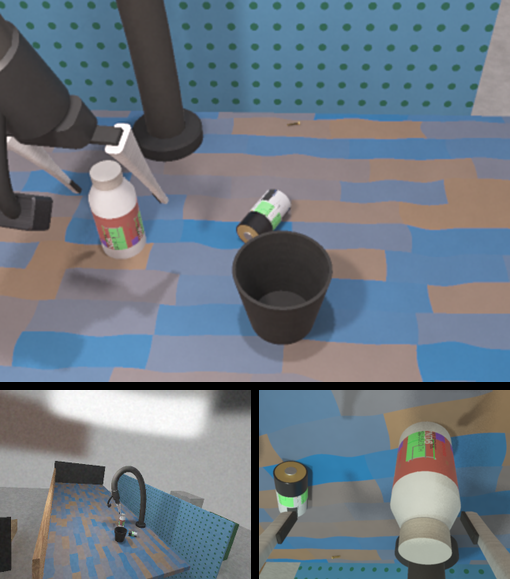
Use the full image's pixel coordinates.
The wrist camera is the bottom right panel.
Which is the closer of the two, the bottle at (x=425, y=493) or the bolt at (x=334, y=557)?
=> The bottle
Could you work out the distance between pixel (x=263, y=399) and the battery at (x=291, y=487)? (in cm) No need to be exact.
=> 8 cm
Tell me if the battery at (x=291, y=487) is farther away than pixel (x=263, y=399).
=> Yes
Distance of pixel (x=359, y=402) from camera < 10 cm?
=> No
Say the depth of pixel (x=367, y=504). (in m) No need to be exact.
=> 0.27 m
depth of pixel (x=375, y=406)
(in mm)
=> 178 mm
